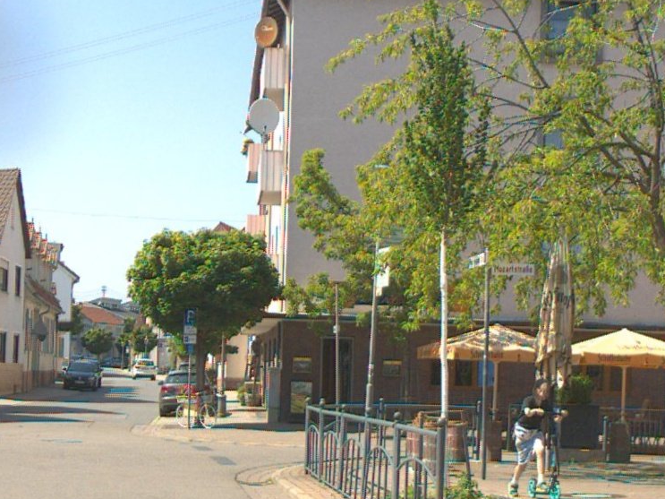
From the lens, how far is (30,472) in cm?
1992

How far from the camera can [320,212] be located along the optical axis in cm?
3508

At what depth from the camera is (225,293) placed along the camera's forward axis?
37068mm

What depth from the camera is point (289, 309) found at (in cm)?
4048

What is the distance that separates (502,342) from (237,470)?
1309 cm

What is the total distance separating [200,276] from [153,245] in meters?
1.98

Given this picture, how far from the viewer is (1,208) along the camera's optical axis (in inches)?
2291

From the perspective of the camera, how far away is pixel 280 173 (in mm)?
41711

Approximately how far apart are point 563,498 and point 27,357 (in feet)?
179

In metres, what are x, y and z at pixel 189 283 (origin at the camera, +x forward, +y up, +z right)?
(36.79, -0.82, -3.67)

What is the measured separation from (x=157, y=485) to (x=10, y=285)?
143 feet

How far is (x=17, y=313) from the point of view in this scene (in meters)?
62.5

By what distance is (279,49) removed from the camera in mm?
41943

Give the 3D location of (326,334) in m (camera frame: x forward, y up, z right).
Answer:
(40.52, -2.27, -0.18)

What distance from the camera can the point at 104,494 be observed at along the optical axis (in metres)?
16.8

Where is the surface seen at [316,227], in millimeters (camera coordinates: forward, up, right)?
(34807, 515, -388)
